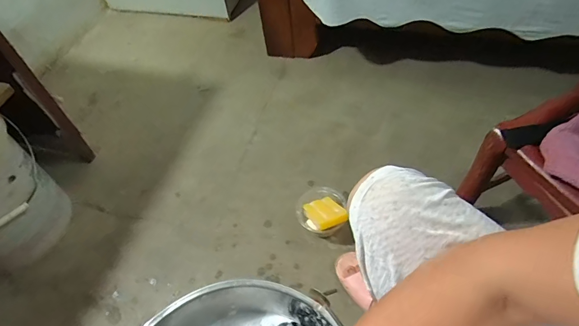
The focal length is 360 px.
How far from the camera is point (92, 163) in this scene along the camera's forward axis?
1.02 meters

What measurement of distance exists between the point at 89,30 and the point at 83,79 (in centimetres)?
19.0

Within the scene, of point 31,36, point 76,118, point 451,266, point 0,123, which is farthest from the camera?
point 31,36

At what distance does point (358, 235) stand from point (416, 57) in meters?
0.95

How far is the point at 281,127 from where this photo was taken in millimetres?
1044

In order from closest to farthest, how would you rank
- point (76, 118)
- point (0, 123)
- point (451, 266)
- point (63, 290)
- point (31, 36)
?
point (451, 266), point (0, 123), point (63, 290), point (76, 118), point (31, 36)

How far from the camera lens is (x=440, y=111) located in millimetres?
1072

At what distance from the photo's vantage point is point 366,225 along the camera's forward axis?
0.39m

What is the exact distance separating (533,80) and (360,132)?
613 millimetres

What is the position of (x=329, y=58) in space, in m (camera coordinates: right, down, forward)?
(0.134, -0.351, 1.194)

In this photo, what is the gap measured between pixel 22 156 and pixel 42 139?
13.7 centimetres

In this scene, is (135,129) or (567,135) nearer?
(567,135)

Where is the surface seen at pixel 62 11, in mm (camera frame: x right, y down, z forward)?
(-788, -525, 1239)

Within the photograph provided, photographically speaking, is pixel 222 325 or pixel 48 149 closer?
pixel 222 325

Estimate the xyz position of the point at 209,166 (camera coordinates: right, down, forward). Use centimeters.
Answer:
(-22.6, 1.1, 100.7)

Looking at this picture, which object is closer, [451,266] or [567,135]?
[451,266]

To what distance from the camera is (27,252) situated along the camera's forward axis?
79.2 centimetres

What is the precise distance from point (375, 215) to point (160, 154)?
82.8 centimetres

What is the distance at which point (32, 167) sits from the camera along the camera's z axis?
798 millimetres

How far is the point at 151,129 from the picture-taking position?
1.08 m

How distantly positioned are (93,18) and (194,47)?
1.217 feet

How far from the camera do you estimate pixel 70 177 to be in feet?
3.25

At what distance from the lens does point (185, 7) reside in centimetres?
140.2
